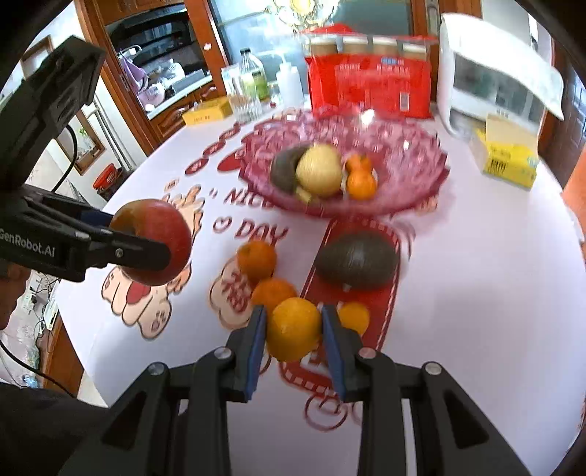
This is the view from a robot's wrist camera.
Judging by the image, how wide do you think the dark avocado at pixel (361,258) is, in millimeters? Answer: My estimate is 51 millimeters.
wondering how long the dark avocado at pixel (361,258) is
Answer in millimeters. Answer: Probably 75 millimeters.
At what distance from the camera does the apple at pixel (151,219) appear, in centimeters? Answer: I'd say 12.5 centimeters.
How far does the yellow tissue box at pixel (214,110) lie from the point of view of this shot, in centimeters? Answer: Depth: 54.9 centimeters.
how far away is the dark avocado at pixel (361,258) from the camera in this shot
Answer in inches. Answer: Its depth is about 7.4 inches.
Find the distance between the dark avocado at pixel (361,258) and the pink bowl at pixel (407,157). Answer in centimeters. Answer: It's about 20.1 centimeters.
